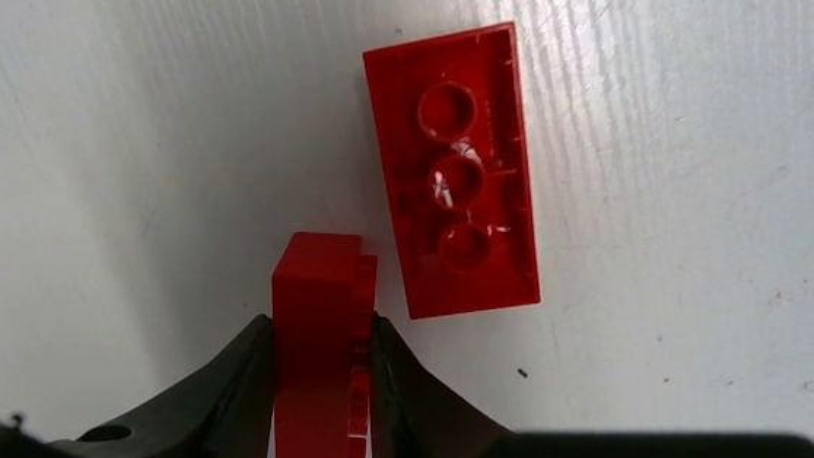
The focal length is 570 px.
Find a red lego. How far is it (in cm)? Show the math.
Position in the image: (445, 95)
Edge pixels: (438, 38), (473, 310)
Size in the image = sqrt((473 - 438)^2 + (310 - 38)^2) = 274 px
Physical size: about 6.2 cm
Depth = focal length * physical size / size in the image = 570 * 6.2 / 274 = 12.9 cm
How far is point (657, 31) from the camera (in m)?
0.131
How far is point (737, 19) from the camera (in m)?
0.128
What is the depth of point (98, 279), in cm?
17.2
